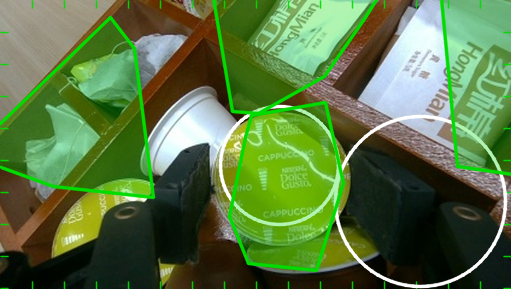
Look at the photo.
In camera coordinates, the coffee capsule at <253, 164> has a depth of 10.3 cm.
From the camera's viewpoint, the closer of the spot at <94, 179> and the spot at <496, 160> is the spot at <496, 160>.
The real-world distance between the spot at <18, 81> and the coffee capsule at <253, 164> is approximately 25.8 cm.
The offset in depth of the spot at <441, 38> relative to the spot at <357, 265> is 2.2 cm.
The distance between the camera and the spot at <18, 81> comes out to 23.5 cm.
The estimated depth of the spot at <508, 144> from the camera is 8.5 cm.
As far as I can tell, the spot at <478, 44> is 9.6 cm from the camera.
